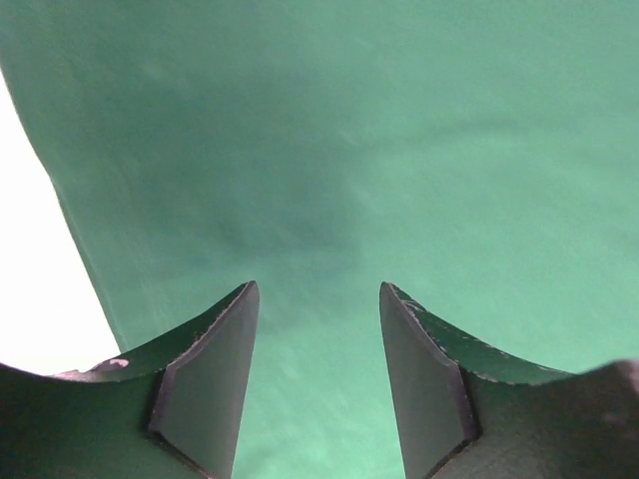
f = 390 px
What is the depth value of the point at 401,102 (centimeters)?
14.5 cm.
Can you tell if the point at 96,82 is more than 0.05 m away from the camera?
Yes.
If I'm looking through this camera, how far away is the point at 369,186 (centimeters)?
15.6 cm.
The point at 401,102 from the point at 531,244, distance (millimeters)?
95 mm.
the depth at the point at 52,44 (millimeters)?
118 mm.
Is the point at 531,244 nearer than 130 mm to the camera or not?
No.
